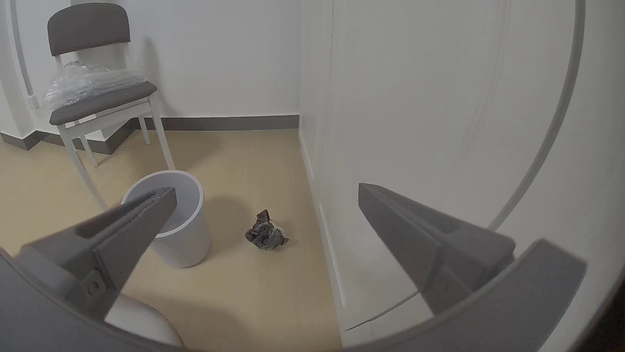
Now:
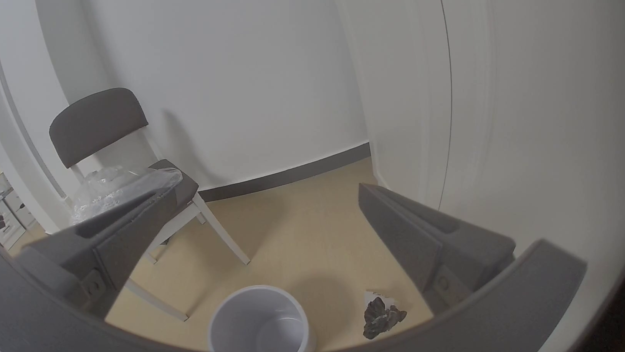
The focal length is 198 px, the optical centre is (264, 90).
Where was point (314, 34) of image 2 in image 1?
[284, 11]
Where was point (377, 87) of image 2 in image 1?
[308, 52]
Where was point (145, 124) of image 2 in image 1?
[127, 40]
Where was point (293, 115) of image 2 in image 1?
[248, 71]
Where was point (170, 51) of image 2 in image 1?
out of view
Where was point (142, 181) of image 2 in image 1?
[115, 73]
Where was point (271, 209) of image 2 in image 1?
[207, 144]
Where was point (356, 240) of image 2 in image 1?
[267, 181]
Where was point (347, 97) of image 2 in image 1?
[296, 69]
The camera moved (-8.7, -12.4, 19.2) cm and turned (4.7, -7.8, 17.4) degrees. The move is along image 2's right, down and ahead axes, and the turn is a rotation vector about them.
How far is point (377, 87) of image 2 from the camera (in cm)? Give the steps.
Same point in image 1: (308, 52)
Lens distortion: too large to triangulate
Depth by eye ≈ 46.9 cm
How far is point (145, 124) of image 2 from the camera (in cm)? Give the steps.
Same point in image 1: (127, 40)
Lens distortion: too large to triangulate
Depth by eye ≈ 74.3 cm
